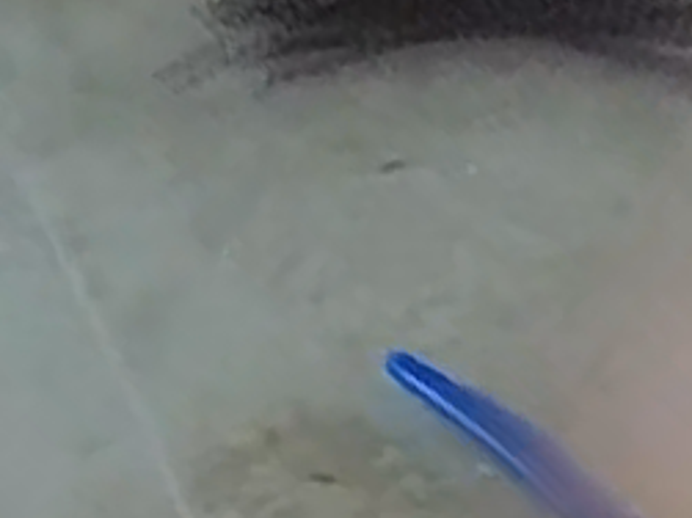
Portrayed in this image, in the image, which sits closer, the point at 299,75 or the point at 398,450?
the point at 398,450

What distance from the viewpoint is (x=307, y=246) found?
0.511 meters

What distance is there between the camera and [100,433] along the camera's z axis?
482 millimetres

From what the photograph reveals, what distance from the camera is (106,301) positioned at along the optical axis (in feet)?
1.652

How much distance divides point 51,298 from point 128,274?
0.082 feet

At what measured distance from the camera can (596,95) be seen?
1.740 ft

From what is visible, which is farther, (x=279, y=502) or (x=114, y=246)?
(x=114, y=246)

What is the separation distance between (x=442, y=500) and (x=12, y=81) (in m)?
0.218

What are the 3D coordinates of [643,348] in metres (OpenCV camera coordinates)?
(0.091, 0.027, 0.479)

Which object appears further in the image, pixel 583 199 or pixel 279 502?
pixel 583 199

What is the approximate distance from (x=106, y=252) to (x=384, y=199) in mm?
91

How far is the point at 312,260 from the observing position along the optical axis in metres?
0.508

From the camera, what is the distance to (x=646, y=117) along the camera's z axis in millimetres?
526

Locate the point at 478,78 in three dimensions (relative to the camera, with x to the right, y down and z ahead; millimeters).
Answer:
(45, -61, 536)

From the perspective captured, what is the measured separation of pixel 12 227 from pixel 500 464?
0.587 feet

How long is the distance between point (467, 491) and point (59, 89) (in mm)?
206

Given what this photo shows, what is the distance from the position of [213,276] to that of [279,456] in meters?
0.068

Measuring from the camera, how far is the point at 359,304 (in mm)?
500

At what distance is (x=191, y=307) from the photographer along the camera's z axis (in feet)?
1.648

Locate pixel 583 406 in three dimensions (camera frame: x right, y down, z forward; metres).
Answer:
(0.071, 0.044, 0.473)

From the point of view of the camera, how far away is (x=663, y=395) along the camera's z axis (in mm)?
470
